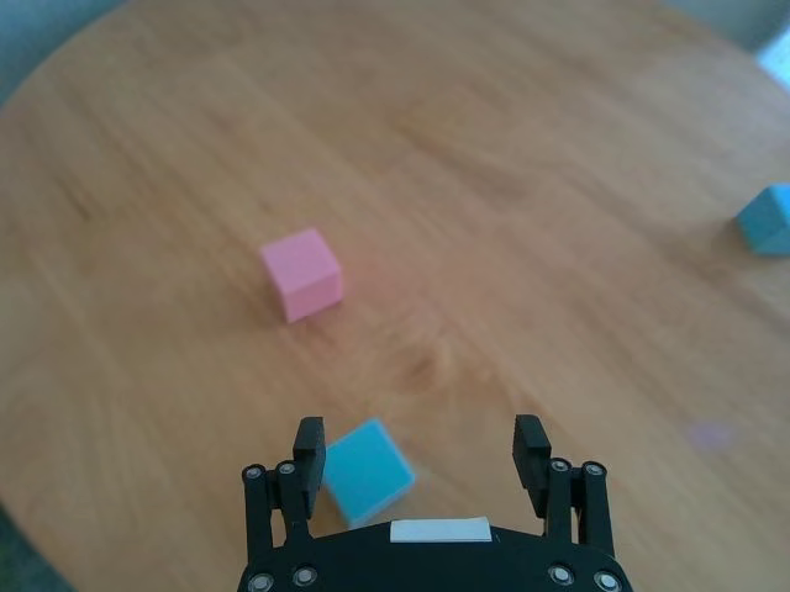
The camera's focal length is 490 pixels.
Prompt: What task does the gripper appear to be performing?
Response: Picking up blocks

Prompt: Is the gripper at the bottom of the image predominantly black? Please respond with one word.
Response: Yes

Prompt: Tell me the width of the blue block near <367, 469> in the real world. In cm, please.
Response: approximately 3 cm

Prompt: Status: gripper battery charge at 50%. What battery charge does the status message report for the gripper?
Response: The reported gripper battery charge is 50%.

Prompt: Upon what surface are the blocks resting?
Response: The blocks are resting on a wooden table.

